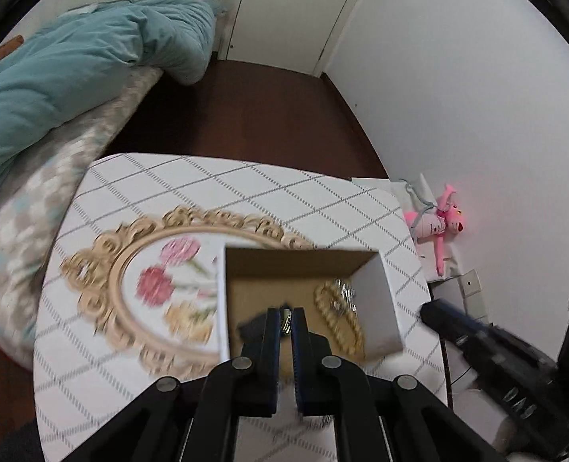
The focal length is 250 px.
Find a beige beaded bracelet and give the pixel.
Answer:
[339,323]

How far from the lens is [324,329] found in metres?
0.269

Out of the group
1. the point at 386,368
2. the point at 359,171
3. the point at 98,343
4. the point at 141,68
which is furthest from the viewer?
the point at 359,171

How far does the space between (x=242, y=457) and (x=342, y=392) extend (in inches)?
8.30

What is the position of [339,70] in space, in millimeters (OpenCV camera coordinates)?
(447, -1340, 1666)

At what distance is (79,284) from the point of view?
8.06 inches

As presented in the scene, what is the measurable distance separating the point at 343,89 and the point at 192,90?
109.7 cm

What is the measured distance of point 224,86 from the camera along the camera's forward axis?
139.4 centimetres

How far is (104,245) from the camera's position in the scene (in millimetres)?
241

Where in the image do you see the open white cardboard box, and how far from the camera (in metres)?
[377,299], 0.260 metres

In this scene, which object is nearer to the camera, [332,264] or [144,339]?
[144,339]

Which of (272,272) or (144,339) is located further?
(272,272)

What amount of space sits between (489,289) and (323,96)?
1715 mm

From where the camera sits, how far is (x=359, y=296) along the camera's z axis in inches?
11.56

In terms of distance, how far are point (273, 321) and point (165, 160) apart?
326mm

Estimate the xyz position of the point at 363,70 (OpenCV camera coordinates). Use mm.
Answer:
(533, -1112, 1354)

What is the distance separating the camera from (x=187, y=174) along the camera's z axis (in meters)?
0.335

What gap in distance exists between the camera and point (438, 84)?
2.553 ft

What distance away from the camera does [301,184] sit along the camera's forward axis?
391 millimetres
